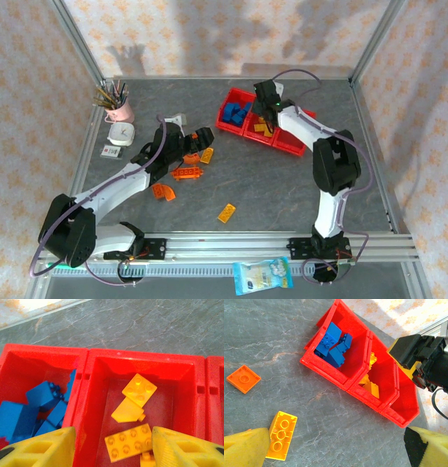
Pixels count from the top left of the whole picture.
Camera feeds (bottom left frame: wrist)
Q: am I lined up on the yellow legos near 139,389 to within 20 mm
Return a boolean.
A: False
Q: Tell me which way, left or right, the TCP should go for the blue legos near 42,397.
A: Left
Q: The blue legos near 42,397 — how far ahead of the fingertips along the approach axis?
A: Around 101 mm
